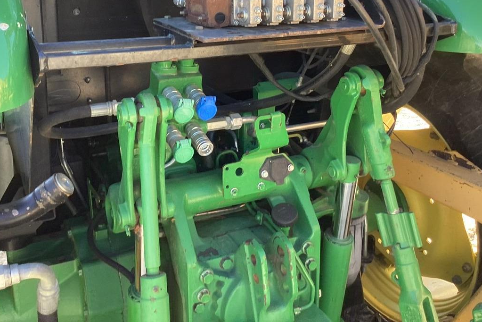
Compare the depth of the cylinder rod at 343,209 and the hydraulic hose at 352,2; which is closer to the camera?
hydraulic hose

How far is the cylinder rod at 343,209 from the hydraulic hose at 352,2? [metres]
0.692

